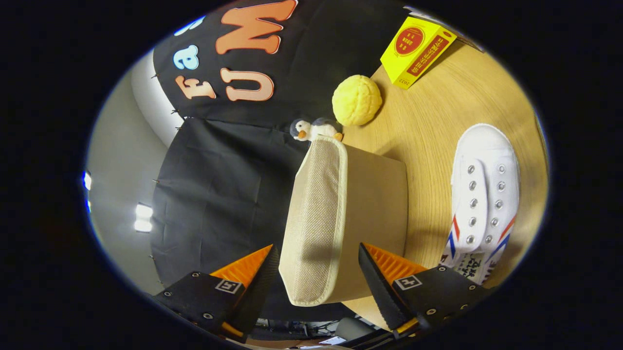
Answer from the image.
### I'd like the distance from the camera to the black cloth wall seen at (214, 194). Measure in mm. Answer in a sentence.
The range from the camera to the black cloth wall seen at (214, 194) is 921 mm.

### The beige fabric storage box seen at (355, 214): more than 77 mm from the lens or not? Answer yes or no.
Yes.

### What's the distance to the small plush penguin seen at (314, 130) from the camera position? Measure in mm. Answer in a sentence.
From where the picture was taken, the small plush penguin seen at (314, 130) is about 588 mm away.

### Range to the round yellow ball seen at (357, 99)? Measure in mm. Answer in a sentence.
The round yellow ball seen at (357, 99) has a depth from the camera of 349 mm.

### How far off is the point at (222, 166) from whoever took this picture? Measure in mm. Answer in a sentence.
The distance between the lens and the point at (222, 166) is 975 mm.

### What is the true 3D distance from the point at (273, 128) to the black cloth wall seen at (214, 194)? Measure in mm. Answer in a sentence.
Measured point to point, the point at (273, 128) and the black cloth wall seen at (214, 194) are 667 mm apart.

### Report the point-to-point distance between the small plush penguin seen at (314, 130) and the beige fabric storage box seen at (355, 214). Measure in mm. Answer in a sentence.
The small plush penguin seen at (314, 130) and the beige fabric storage box seen at (355, 214) are 493 mm apart.

